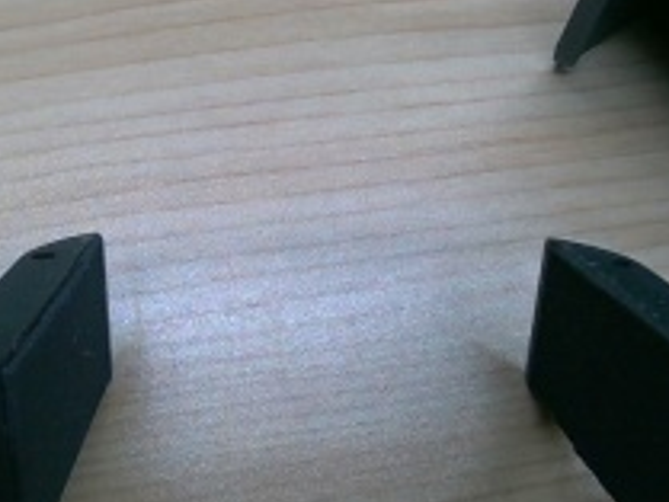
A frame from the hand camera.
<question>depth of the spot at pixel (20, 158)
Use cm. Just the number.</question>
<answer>12.4</answer>
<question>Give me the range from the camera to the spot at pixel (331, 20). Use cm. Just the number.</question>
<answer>14.8</answer>
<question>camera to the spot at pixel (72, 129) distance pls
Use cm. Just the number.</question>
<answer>12.8</answer>
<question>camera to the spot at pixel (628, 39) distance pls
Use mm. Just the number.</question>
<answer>155</answer>
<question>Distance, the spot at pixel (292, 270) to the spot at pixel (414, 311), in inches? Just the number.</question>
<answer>0.9</answer>
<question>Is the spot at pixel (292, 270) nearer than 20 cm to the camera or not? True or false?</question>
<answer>True.</answer>
